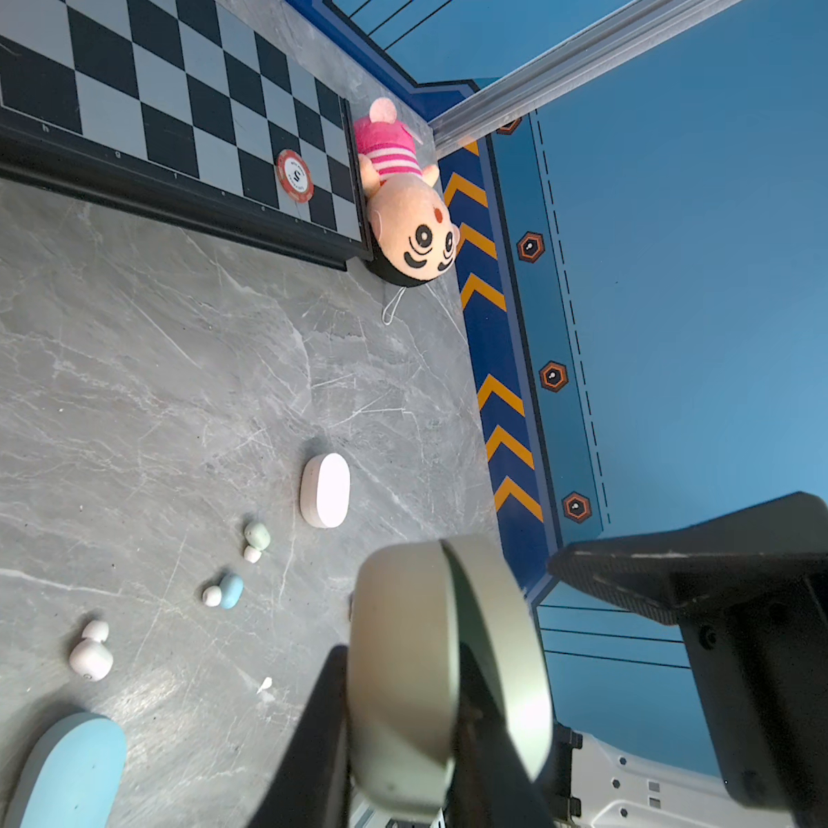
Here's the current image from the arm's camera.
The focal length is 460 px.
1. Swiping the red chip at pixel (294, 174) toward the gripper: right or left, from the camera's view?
right
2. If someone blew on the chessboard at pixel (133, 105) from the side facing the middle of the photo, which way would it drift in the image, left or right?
left
